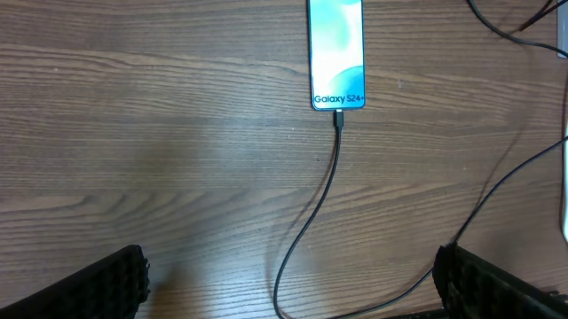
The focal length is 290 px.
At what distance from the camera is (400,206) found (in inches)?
16.84

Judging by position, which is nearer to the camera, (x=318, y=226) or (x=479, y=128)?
(x=318, y=226)

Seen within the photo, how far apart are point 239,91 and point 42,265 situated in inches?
11.79

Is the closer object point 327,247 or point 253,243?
point 253,243

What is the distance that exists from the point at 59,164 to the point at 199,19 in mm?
229

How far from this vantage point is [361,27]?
382 millimetres

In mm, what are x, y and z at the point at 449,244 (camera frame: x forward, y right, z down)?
(455, 262, 134)

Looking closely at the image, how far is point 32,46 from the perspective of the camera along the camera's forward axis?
0.302 metres

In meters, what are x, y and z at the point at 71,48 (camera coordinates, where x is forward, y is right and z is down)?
(0.311, -0.232, -0.122)

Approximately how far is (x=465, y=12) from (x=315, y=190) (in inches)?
13.86

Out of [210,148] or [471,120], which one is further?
[471,120]

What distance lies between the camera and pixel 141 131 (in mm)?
335

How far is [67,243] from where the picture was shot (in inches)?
12.82

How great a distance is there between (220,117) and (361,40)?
213mm

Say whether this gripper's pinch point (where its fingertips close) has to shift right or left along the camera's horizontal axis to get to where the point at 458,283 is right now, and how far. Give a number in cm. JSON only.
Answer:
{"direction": "right", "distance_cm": 5.2}

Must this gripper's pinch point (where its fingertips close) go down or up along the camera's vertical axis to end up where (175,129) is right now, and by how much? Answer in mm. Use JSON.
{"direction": "up", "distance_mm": 70}

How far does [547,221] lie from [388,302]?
331 millimetres

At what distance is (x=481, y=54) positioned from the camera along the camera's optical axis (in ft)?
1.451

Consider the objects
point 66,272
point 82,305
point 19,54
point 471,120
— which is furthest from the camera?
point 471,120

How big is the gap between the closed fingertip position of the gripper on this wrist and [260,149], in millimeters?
281

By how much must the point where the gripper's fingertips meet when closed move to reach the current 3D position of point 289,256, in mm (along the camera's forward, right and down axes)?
(292, 8, 96)

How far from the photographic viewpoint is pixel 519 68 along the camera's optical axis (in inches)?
18.20

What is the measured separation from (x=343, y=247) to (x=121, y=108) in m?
0.338

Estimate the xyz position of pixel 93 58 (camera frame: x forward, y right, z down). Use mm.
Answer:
(317, -212, -112)

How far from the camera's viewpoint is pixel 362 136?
0.404m

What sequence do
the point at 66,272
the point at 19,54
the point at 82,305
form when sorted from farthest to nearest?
the point at 66,272, the point at 19,54, the point at 82,305

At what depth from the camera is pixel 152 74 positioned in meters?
0.332
